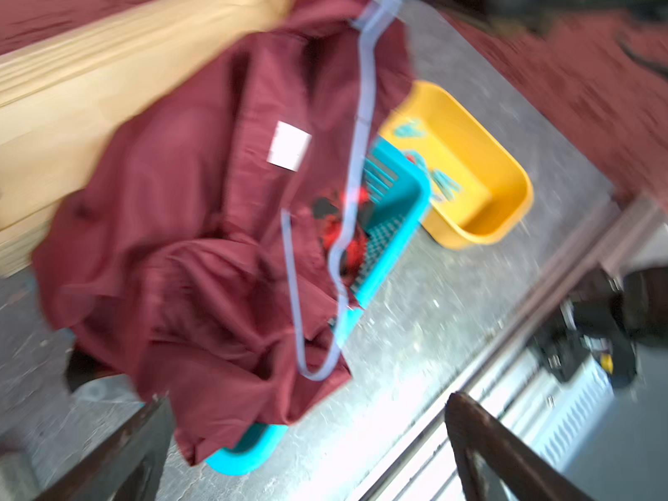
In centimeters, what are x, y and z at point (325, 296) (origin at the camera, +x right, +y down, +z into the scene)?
(-0.8, 3.5, 22.8)

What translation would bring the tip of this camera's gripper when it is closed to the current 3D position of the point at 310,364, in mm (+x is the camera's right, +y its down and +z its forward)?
(-12, 40, 141)

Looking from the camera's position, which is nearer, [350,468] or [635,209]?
[350,468]

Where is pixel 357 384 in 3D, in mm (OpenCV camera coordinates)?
(28, 157, 358)

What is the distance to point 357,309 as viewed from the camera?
0.277 meters

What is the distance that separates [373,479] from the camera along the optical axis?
33.6 centimetres

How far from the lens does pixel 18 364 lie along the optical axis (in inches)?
11.00

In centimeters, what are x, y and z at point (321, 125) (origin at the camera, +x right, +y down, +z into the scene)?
(-1.2, -10.0, 24.0)

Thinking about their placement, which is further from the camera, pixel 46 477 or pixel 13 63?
pixel 13 63

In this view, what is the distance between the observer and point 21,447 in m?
0.261

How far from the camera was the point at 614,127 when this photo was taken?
56.5 centimetres

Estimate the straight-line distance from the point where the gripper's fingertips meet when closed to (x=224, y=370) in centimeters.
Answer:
12.0

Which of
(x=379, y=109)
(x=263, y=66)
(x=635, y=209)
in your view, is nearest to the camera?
(x=263, y=66)

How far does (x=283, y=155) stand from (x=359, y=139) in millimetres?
64

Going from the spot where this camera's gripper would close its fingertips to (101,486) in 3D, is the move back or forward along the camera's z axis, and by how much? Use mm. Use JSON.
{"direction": "back", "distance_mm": 36}

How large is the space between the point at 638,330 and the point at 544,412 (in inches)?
5.75

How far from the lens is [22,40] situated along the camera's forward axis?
36.7 cm

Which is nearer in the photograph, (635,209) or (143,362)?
(143,362)

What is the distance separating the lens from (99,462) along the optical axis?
6.2 cm

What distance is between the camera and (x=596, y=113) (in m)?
0.573

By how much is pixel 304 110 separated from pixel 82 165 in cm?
34.2

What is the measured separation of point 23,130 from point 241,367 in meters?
0.455

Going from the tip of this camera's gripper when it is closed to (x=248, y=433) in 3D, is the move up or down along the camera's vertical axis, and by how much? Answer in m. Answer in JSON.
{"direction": "down", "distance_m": 0.097}

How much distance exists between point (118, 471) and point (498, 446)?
0.312 ft

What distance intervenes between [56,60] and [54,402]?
0.424 m

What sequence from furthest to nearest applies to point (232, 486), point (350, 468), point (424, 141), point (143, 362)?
point (424, 141) → point (350, 468) → point (232, 486) → point (143, 362)

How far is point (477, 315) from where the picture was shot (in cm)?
42.6
